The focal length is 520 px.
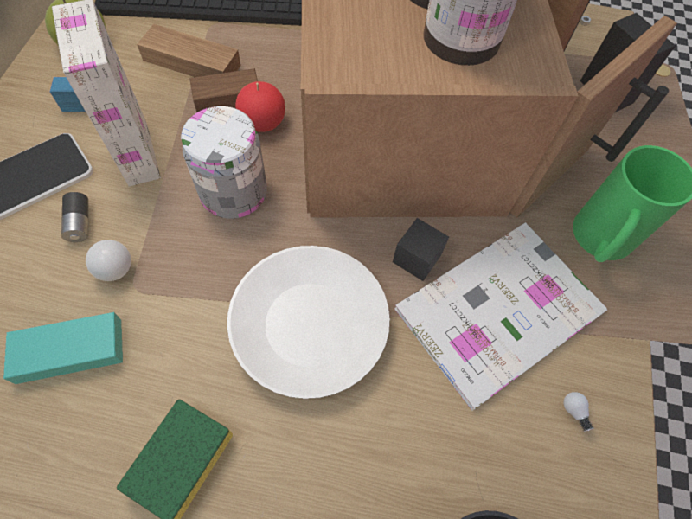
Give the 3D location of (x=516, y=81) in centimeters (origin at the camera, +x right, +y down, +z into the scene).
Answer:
(14.6, -15.2, 44.3)

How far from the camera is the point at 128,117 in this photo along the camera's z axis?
0.520 meters

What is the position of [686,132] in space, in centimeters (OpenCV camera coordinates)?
(44.4, -16.5, 67.9)

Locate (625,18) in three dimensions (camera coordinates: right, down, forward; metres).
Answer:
(0.340, -0.293, 0.632)

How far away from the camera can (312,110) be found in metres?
0.444

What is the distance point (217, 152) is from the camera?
1.656 ft

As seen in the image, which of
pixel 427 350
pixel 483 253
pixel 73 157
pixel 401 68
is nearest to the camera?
pixel 401 68

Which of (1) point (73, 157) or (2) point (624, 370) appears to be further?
(1) point (73, 157)

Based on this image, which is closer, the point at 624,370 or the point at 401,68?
the point at 401,68

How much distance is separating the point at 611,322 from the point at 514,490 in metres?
0.209

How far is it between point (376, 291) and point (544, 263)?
19.2cm

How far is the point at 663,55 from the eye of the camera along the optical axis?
61.8cm

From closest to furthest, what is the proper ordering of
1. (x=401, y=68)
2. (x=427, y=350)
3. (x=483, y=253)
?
(x=401, y=68) → (x=427, y=350) → (x=483, y=253)

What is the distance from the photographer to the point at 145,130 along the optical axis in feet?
2.005

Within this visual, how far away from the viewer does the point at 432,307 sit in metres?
0.541

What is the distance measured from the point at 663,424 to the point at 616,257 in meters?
1.039

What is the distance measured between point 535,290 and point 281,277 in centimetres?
27.1

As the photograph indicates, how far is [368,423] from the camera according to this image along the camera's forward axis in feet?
1.626

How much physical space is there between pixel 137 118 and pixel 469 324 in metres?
0.415

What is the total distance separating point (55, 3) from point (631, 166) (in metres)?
0.707

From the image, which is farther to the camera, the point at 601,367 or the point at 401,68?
the point at 601,367

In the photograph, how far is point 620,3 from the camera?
7.010 ft

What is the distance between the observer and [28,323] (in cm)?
52.8
